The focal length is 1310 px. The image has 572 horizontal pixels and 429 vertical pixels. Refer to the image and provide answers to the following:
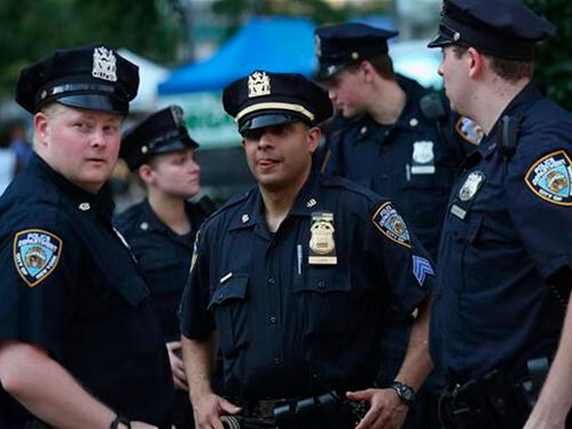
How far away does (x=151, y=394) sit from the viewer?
14.1 feet

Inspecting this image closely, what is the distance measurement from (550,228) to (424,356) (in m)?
1.18

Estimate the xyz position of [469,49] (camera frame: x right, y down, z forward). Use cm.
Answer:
(57, -51, 405)

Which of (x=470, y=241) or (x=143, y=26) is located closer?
(x=470, y=241)

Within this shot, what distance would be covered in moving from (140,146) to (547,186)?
3.27 m

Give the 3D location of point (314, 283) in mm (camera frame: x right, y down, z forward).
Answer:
(100, 242, 4585)

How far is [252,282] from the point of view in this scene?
466 centimetres

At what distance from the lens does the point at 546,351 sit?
3876 millimetres

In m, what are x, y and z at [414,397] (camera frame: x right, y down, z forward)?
(0.46, 0.65, 4.68)

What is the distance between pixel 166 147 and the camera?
655 cm

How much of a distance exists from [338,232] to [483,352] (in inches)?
35.3

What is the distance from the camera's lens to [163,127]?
6598mm

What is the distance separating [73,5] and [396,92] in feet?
26.0

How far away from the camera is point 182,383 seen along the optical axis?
5740 mm

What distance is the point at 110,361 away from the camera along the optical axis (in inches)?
162

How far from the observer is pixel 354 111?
634 cm

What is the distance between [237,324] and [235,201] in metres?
0.52

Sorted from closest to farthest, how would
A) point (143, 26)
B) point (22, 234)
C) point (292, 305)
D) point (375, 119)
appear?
point (22, 234), point (292, 305), point (375, 119), point (143, 26)

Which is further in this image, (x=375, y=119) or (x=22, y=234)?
(x=375, y=119)

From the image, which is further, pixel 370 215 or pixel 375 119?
pixel 375 119

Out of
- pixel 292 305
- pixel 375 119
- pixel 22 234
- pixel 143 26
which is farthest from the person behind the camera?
pixel 143 26

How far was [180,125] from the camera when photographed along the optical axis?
662 cm

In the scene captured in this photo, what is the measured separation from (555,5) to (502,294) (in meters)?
4.22
